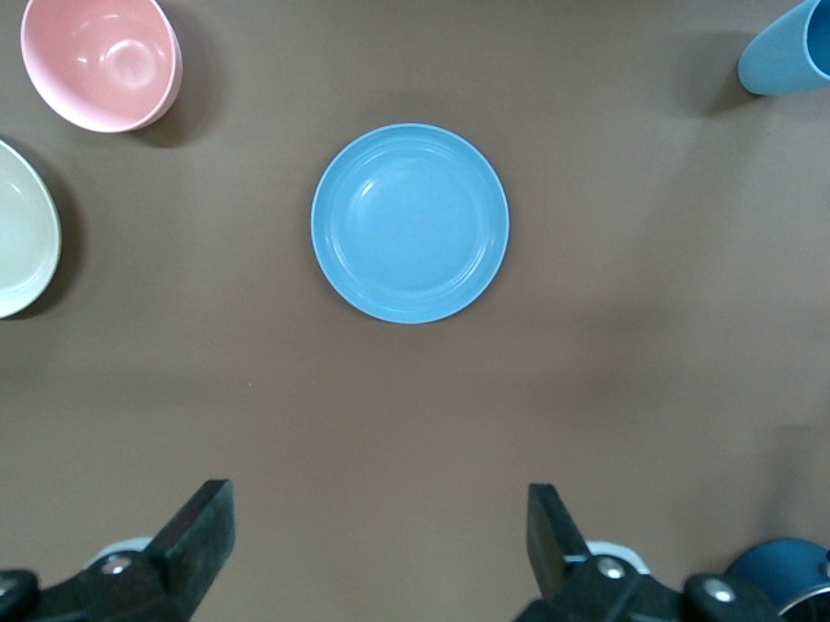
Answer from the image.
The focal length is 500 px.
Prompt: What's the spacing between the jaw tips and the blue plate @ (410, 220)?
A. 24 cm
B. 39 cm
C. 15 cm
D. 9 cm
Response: B

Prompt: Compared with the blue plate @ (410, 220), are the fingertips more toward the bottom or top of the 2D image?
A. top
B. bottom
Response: B

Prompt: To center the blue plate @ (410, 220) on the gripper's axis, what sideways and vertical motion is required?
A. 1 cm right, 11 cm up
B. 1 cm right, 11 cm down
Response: A

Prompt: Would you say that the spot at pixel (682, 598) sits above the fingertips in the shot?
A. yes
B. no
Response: B

